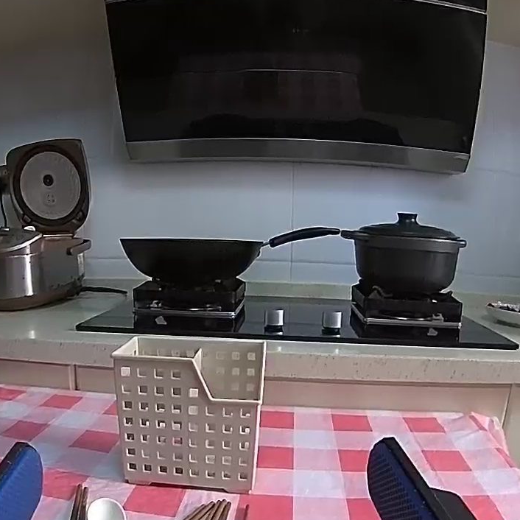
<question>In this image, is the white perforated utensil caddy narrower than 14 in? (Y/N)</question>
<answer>Y</answer>
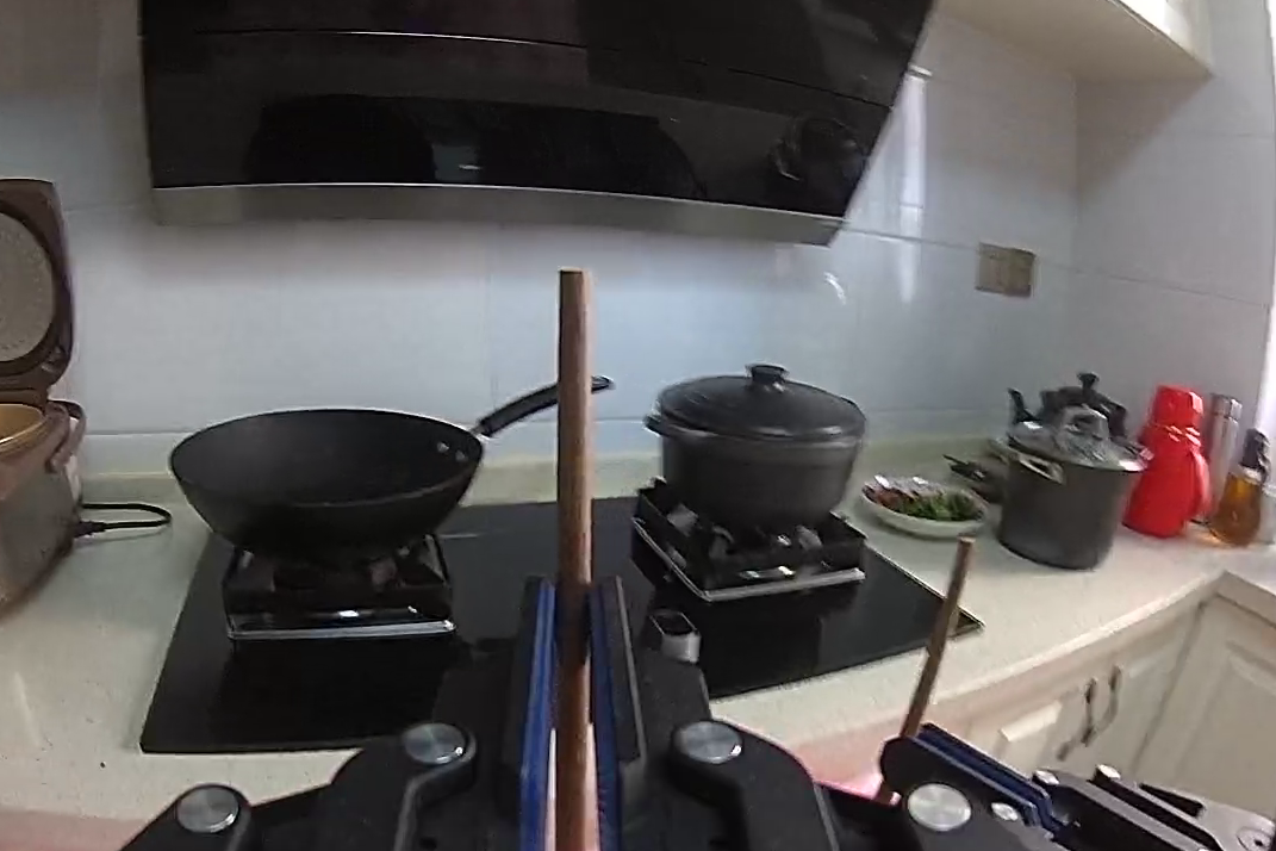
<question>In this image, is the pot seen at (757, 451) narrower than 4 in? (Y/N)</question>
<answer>N</answer>
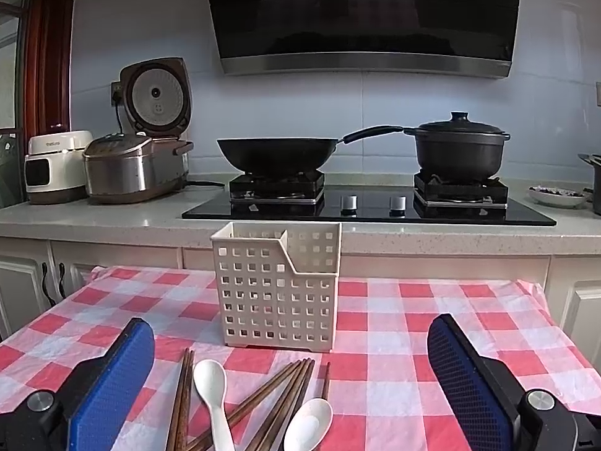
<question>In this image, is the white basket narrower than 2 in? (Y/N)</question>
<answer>N</answer>
